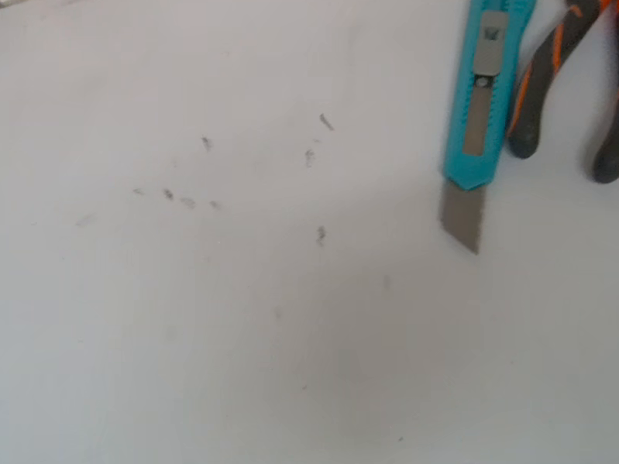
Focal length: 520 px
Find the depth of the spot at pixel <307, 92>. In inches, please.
Roughly 12.2 in
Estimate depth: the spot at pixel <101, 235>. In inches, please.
Roughly 11.4 in
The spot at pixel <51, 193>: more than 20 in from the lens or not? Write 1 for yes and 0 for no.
0
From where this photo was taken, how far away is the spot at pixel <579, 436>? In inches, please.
Roughly 8.4 in
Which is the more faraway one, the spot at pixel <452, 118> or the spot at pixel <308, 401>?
The spot at pixel <452, 118>
